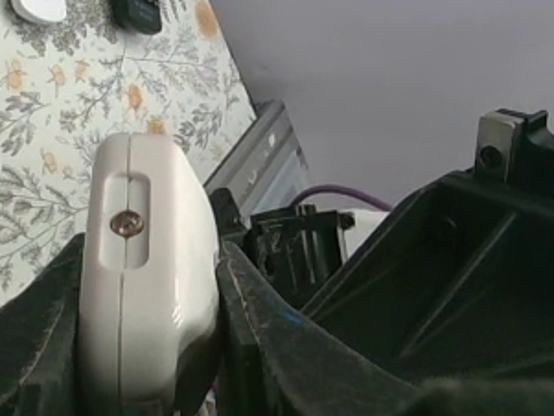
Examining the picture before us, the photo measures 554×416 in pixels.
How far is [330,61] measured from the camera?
804mm

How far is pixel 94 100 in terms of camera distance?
54.7 centimetres

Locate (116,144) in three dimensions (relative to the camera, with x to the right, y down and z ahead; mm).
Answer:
(-26, -10, 115)

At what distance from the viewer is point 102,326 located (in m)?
0.10

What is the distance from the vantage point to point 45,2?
18.91 inches

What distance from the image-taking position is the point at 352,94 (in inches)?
32.24

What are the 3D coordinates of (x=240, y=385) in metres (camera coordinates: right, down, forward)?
(-0.005, 0.021, 0.088)

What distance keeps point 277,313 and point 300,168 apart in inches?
30.74

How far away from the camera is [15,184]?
45.7 centimetres

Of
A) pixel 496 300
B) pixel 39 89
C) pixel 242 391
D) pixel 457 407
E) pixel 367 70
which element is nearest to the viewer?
pixel 457 407

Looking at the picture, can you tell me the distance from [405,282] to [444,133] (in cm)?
66.6

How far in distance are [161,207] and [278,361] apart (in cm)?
3.3

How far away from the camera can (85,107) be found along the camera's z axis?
0.54 meters

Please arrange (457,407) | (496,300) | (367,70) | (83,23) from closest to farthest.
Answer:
1. (457,407)
2. (496,300)
3. (83,23)
4. (367,70)

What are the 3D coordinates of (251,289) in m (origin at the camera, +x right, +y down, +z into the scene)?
(-0.004, 0.012, 0.111)

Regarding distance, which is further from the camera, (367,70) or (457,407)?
(367,70)

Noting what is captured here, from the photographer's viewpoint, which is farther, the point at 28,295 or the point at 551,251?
the point at 551,251

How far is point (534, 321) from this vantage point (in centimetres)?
16.0

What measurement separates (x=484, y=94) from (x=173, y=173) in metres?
0.71

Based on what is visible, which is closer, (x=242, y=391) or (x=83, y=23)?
(x=242, y=391)

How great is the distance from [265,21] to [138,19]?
0.803ft

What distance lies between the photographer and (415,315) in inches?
6.41

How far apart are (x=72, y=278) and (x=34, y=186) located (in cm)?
38.4
